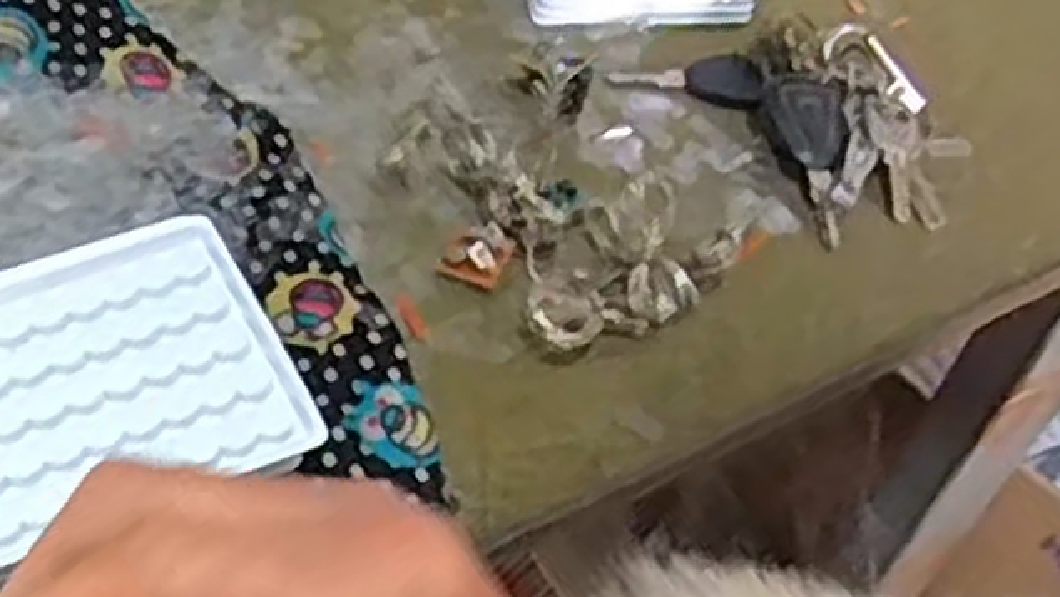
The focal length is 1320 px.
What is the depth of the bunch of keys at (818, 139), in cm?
51.0
